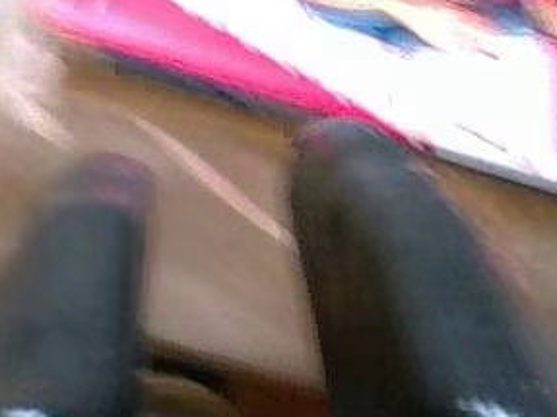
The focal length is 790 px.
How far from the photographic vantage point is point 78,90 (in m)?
0.237

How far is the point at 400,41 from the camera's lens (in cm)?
24.8

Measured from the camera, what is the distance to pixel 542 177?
0.252m

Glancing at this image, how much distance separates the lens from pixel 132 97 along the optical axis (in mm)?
239

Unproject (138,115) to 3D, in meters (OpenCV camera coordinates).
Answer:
(-0.043, -0.028, 0.240)

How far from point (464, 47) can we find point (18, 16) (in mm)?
136

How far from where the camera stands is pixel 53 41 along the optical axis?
236 mm

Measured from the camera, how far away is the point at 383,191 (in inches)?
3.15

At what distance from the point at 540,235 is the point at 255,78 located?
4.00 inches

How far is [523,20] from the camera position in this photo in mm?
253

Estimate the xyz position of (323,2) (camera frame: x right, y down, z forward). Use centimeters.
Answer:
(1.2, -6.2, 24.6)

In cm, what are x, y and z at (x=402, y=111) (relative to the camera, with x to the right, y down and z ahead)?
(3.7, -2.9, 24.6)

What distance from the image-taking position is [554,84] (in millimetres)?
253

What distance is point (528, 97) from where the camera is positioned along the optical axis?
25.2cm
